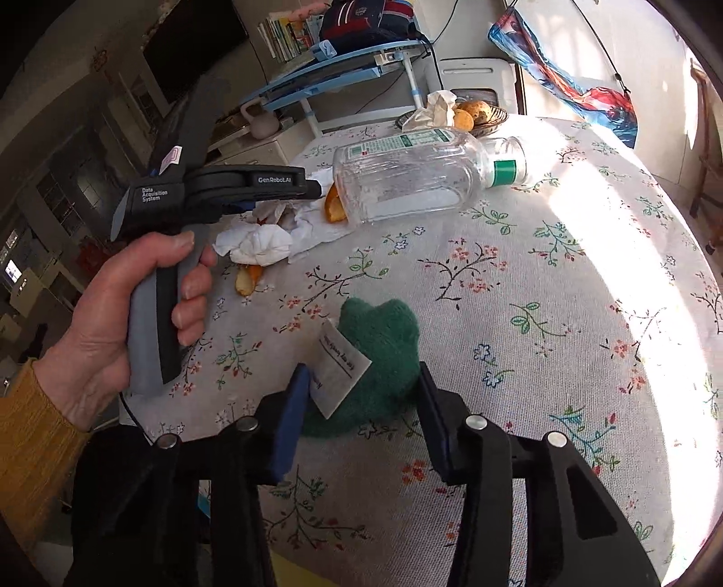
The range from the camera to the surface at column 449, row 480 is 6 cm.
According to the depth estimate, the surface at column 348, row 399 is 11 cm from the camera.
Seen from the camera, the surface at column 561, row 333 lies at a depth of 11 cm.
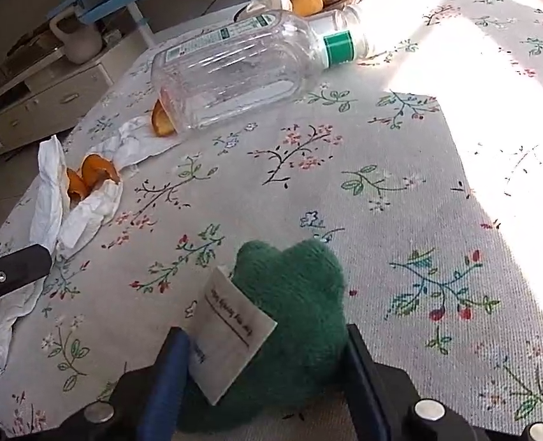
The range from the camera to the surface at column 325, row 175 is 19 cm.
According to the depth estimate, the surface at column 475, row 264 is 13 cm from the camera.
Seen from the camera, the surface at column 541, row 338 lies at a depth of 10 cm.
